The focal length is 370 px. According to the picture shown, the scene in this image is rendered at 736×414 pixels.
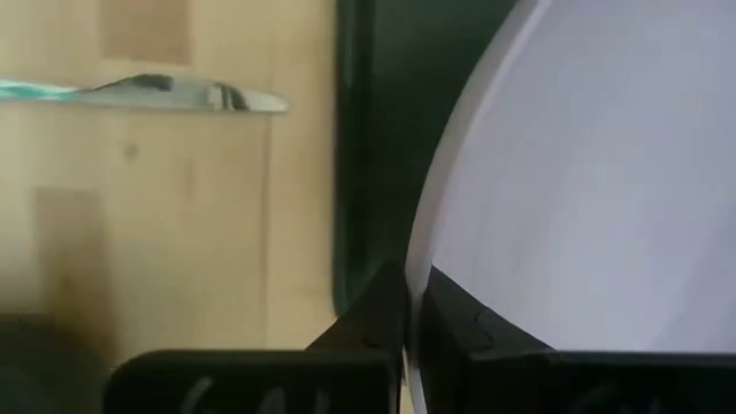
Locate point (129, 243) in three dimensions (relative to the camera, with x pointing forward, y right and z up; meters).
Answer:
(0.217, -0.140, -0.019)

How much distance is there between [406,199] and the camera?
223mm

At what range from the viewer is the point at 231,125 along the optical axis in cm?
20.8

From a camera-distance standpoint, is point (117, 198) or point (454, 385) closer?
point (454, 385)

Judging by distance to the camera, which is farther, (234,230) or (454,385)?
(234,230)

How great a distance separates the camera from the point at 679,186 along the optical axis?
16.1 centimetres

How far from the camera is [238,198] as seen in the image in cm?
21.7

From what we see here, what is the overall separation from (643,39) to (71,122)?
267 mm

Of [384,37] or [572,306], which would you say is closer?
[572,306]

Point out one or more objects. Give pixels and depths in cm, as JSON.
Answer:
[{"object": "plate", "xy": [598, 183], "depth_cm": 14.9}]

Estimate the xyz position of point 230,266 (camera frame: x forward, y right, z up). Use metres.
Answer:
(0.225, -0.083, -0.034)

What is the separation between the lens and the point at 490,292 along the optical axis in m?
0.143

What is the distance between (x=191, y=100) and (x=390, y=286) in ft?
0.571

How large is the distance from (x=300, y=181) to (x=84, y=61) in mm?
128

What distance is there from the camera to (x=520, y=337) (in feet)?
0.206

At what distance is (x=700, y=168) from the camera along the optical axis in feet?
0.525

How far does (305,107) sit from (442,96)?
0.077 m

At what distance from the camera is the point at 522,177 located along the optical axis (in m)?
0.136
